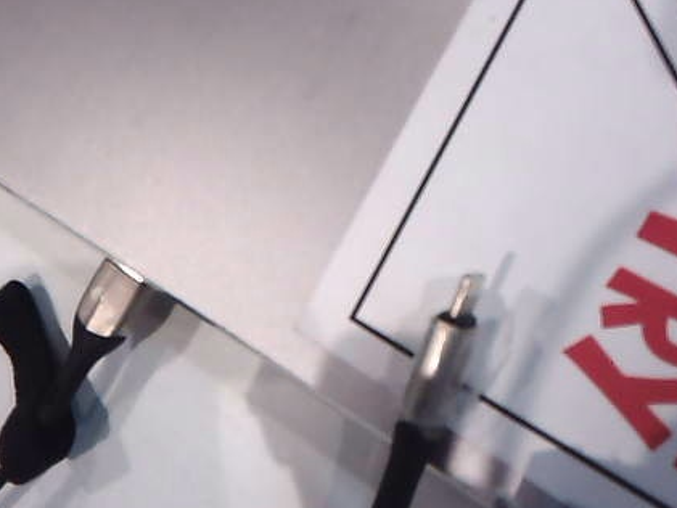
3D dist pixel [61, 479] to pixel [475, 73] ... 13.1 centimetres
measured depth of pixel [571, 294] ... 11.8 centimetres
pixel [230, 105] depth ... 14.7 centimetres
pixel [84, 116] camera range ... 16.0 centimetres
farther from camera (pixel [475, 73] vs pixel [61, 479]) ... pixel [61, 479]
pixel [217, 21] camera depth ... 15.1 centimetres
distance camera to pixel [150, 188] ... 15.1 centimetres
